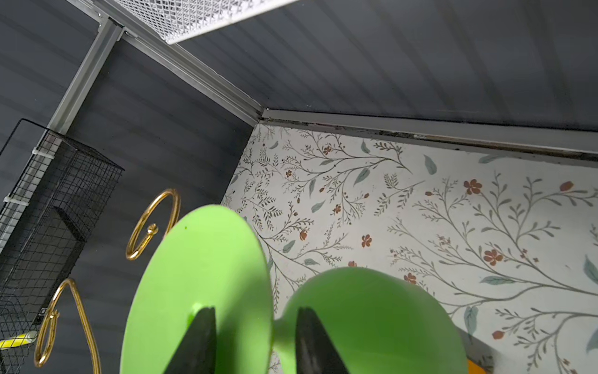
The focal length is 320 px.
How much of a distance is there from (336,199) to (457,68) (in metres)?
0.250

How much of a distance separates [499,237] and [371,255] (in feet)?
0.485

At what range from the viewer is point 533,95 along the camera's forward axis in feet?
1.147

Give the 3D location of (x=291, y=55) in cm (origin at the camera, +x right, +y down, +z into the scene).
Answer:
(-1.3, -19.0, 46.9)

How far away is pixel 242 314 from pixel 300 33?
382mm

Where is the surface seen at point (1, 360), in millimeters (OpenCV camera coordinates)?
(-495, 270, 497)

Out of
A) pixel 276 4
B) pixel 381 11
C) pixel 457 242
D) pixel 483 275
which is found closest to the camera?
pixel 276 4

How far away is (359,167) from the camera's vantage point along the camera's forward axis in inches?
20.34

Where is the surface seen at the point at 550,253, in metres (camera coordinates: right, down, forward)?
(0.234, 0.055, 0.341)

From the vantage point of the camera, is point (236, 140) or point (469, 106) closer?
point (469, 106)

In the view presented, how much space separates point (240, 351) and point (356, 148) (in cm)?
47.3

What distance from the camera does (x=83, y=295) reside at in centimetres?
64.5

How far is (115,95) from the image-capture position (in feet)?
1.946

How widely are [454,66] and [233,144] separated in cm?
56.8

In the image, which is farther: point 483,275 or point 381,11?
point 483,275

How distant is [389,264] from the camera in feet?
1.436

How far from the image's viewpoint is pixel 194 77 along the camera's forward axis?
2.218 feet

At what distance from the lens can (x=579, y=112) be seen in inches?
13.64

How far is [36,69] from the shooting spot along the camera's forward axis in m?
0.498

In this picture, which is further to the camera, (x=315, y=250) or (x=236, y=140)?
(x=236, y=140)

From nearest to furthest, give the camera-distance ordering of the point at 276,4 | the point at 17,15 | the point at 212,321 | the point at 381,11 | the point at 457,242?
1. the point at 212,321
2. the point at 276,4
3. the point at 381,11
4. the point at 457,242
5. the point at 17,15

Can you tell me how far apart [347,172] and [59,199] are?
543 millimetres

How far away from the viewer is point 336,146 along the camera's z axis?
0.564 m
